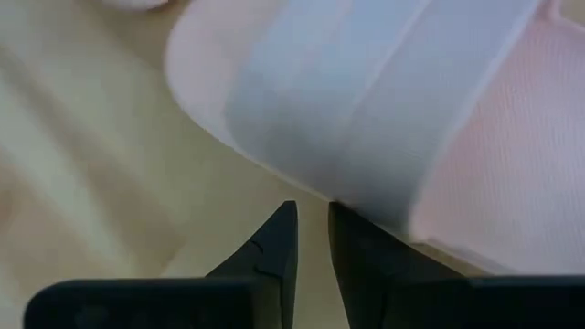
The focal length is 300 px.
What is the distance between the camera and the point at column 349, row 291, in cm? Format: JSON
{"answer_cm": 9}
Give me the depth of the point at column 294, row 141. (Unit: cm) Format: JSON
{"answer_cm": 13}
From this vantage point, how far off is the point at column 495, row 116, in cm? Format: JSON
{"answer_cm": 13}
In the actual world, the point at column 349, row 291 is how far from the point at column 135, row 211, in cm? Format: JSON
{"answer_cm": 12}
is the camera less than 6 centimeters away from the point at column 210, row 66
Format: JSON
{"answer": false}
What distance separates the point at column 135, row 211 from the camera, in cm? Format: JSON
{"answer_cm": 16}
